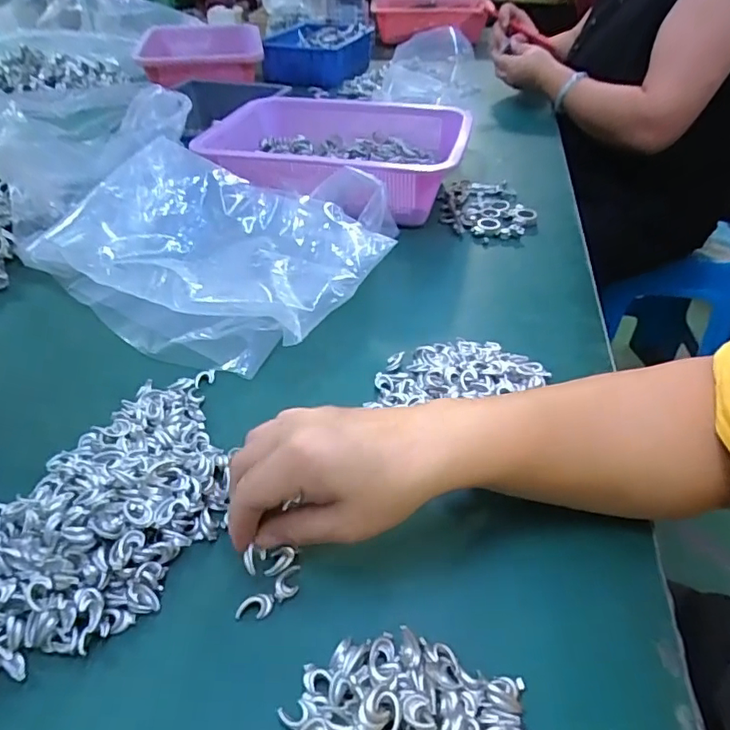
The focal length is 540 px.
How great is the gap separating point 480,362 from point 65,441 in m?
0.30

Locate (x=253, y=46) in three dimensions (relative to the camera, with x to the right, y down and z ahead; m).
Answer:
(-0.240, -0.687, 1.155)

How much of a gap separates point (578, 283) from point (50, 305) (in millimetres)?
503

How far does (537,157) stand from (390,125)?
21.5 centimetres

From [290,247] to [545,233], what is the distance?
29.4 cm

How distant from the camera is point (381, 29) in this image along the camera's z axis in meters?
1.19

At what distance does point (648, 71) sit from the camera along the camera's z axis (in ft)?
2.47

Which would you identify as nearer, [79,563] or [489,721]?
[489,721]

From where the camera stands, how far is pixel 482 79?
3.043 feet

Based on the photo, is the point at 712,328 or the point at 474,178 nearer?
the point at 474,178

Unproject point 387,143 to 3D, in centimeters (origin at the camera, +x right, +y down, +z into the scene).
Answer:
(2.9, -28.4, 68.5)

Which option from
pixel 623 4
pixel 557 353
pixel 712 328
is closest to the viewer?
pixel 557 353

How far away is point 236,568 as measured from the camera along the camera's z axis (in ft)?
0.98

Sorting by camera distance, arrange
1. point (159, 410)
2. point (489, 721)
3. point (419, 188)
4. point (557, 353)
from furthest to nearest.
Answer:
1. point (419, 188)
2. point (557, 353)
3. point (159, 410)
4. point (489, 721)

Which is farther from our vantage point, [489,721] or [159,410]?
[159,410]

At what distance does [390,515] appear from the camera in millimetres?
268

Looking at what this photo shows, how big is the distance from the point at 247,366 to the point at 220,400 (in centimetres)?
3.5

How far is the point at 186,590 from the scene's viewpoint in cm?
29.1

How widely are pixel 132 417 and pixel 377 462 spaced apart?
201 millimetres

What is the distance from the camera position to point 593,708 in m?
0.25

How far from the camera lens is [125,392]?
39.9 centimetres

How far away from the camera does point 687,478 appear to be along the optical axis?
0.940 ft

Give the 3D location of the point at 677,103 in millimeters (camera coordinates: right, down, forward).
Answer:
(439, -367, 752)
